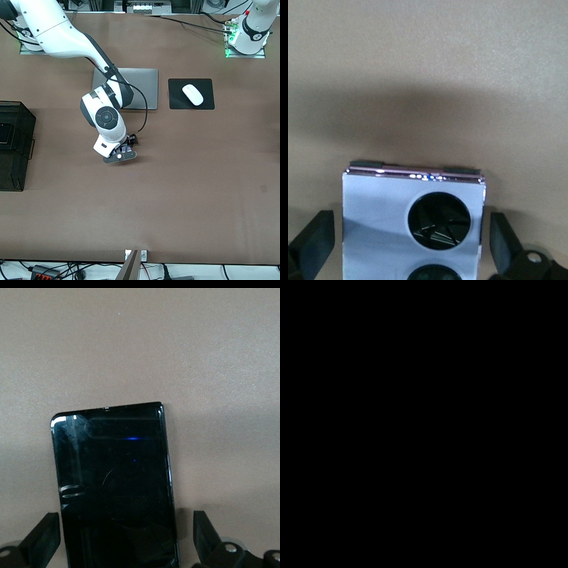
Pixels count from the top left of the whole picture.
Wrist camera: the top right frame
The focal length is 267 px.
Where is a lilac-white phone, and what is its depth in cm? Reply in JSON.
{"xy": [413, 230], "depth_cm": 13.5}
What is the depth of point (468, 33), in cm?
13.7
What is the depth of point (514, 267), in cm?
9.9
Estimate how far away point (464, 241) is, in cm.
13.5
